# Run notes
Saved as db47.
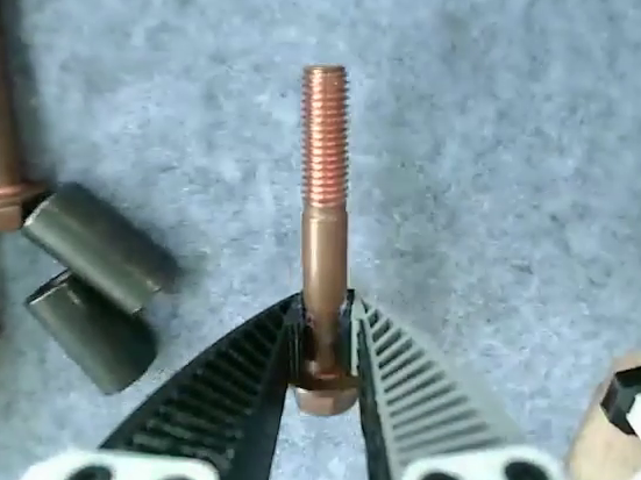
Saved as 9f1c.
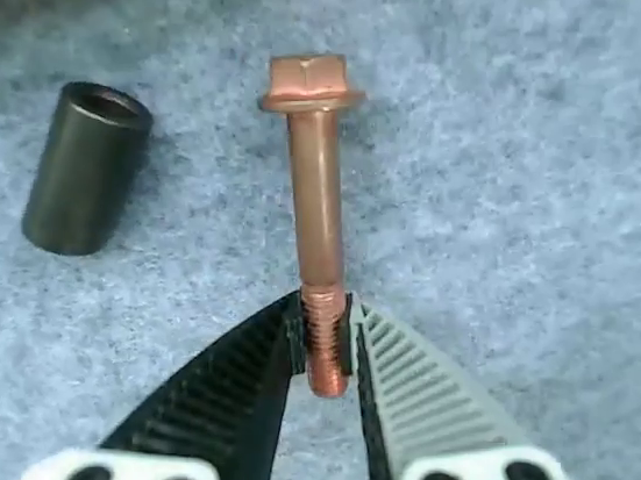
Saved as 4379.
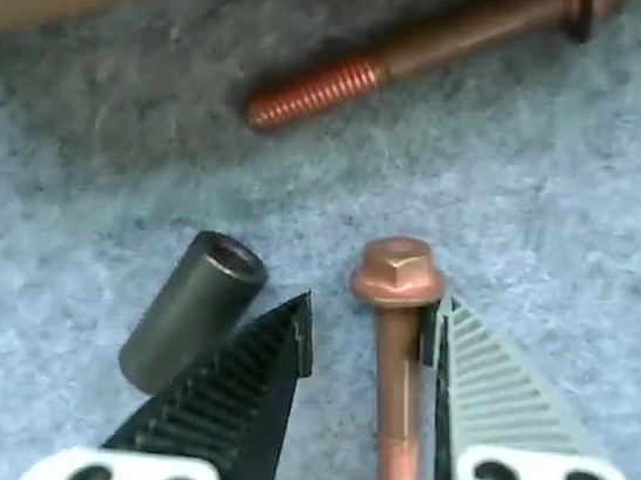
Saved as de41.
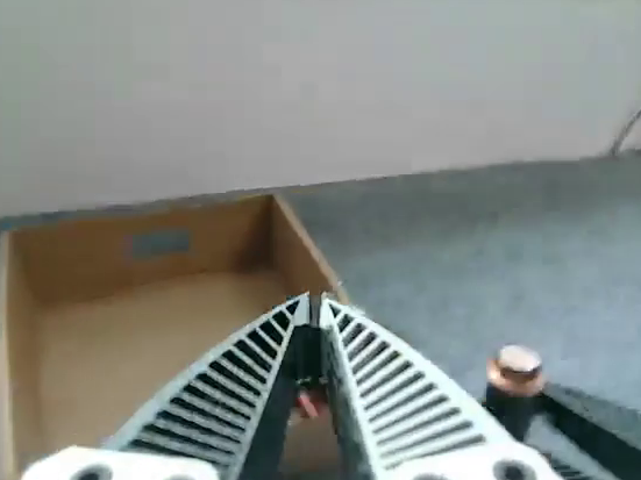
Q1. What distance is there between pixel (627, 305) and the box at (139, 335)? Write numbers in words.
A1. Thirty-nine centimetres.

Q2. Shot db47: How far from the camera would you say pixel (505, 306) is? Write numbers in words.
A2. Fourteen centimetres.

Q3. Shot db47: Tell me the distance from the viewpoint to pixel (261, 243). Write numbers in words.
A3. Fourteen centimetres.

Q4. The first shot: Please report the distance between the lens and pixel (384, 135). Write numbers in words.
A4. Twelve centimetres.

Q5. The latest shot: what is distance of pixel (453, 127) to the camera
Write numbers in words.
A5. Fifty-four centimetres.

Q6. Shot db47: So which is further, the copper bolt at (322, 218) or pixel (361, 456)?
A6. Pixel (361, 456).

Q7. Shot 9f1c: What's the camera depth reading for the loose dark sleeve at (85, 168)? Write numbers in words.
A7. Eleven centimetres.

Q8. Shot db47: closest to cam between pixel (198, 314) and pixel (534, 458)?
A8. Pixel (534, 458).

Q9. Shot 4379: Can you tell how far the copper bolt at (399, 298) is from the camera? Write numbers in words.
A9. Eleven centimetres.

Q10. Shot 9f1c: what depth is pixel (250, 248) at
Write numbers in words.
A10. Thirteen centimetres.

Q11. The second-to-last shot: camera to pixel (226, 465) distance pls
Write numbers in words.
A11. Eight centimetres.

